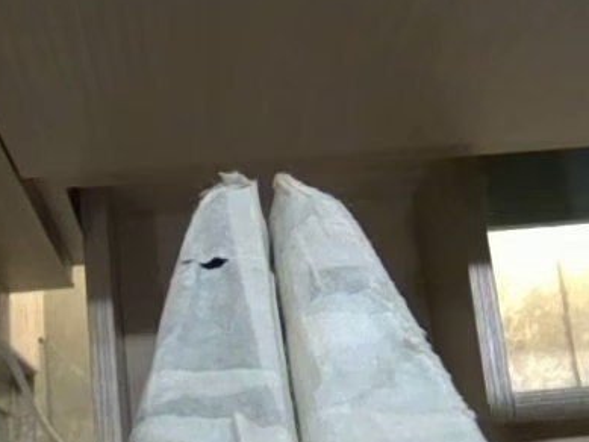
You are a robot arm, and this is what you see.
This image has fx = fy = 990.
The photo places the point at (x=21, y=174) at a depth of 0.558 meters.
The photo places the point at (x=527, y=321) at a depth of 0.859 meters.
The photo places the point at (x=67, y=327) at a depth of 1.038 meters.
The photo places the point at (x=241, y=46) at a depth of 0.434 meters.
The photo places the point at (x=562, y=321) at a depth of 0.863 meters.
